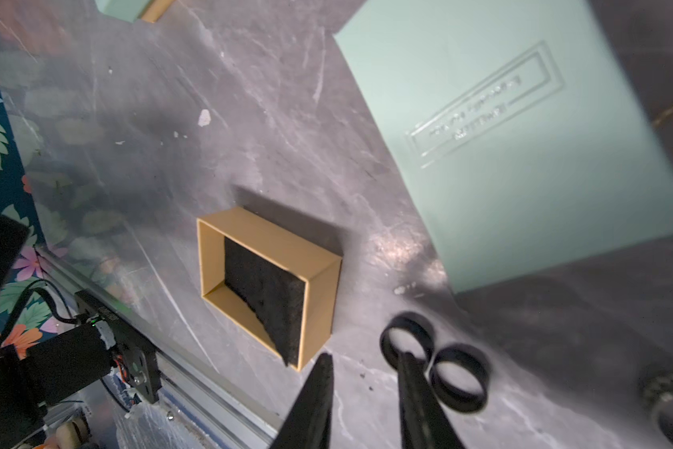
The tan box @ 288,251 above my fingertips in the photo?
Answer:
yes
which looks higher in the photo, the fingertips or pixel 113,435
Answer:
the fingertips
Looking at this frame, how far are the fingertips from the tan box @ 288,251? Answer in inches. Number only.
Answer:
2.2
